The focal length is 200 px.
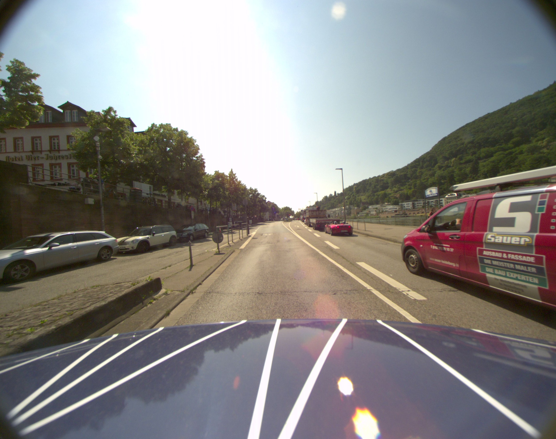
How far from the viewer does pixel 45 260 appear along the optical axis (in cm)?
673

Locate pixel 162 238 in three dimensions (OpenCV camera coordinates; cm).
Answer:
(-744, 107, 1250)

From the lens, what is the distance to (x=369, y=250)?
9225 millimetres

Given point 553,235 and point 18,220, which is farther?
point 18,220

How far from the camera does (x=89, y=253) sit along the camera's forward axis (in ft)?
27.0

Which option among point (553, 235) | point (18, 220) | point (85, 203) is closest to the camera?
point (553, 235)

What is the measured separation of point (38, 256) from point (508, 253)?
1200 cm

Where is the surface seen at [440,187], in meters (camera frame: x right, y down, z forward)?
(12.11, -2.56, 14.70)

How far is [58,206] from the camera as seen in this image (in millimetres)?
9598

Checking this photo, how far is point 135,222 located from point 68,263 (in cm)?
720

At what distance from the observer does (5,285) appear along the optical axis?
5.84 meters

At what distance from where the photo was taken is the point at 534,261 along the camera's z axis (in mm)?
2473

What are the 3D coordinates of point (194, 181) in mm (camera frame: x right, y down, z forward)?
(-9277, -4448, 21449)

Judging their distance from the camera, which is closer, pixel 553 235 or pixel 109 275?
pixel 553 235

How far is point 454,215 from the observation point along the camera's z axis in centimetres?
389

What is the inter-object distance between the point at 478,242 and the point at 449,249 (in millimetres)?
562

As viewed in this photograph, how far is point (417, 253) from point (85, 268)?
12.1 m

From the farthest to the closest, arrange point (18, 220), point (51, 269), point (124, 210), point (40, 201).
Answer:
point (124, 210) > point (40, 201) > point (18, 220) > point (51, 269)

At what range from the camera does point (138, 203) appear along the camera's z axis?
15139 millimetres

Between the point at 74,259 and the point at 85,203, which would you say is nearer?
the point at 74,259

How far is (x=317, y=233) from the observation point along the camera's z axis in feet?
59.9

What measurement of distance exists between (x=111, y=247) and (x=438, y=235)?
41.0 ft

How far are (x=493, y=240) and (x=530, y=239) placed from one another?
1.52ft
